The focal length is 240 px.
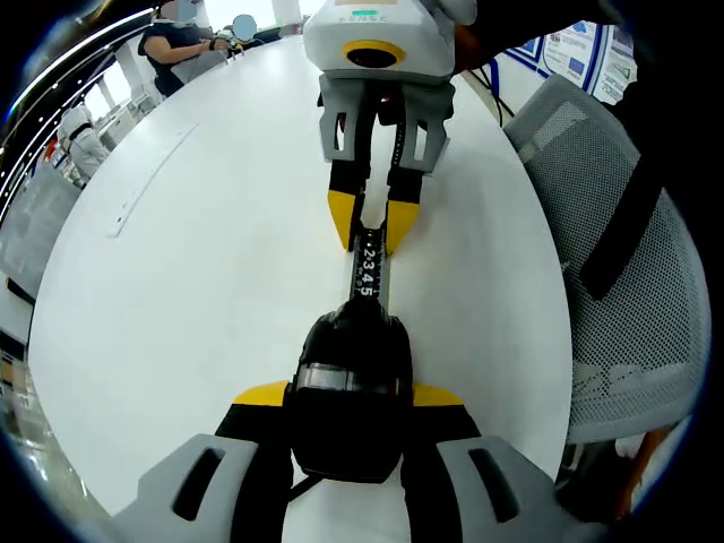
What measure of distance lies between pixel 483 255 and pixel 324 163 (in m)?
0.195

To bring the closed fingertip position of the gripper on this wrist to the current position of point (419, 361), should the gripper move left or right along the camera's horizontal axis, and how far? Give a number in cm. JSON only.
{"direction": "right", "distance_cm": 4.2}

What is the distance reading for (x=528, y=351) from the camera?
6.34 inches

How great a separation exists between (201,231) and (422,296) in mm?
232

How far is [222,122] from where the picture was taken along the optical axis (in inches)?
13.26

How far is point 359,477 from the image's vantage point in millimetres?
72

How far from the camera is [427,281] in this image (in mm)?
190

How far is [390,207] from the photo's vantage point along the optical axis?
0.523 ft

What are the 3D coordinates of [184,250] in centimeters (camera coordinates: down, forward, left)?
(-2.8, 20.8, 18.5)

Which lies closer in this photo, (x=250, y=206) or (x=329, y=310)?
(x=329, y=310)

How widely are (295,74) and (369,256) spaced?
0.584 metres

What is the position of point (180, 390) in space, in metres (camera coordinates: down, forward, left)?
(0.099, 0.147, 0.152)

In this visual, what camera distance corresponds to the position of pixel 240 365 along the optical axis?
160 millimetres

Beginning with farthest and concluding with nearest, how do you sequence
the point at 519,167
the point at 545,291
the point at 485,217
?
the point at 519,167, the point at 485,217, the point at 545,291

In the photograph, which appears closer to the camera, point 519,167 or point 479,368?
point 479,368

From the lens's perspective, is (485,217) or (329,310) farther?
(485,217)

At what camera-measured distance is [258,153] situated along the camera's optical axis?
27.0 cm

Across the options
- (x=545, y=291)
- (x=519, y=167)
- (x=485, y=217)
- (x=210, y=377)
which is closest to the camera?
(x=210, y=377)

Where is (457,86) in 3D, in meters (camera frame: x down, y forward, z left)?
(-0.423, 0.373, -0.224)

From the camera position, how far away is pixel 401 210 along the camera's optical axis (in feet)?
0.523

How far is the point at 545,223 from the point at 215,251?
0.364 m

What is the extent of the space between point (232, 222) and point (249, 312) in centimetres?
10.3

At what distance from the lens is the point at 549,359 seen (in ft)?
0.512

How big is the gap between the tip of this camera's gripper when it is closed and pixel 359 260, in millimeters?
98

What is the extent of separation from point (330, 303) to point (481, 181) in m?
0.217

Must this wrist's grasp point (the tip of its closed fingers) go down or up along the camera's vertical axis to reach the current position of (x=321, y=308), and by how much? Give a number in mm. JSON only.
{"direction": "up", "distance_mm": 34}

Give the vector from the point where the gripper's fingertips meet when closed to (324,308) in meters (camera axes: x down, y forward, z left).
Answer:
(-0.034, 0.066, 0.029)
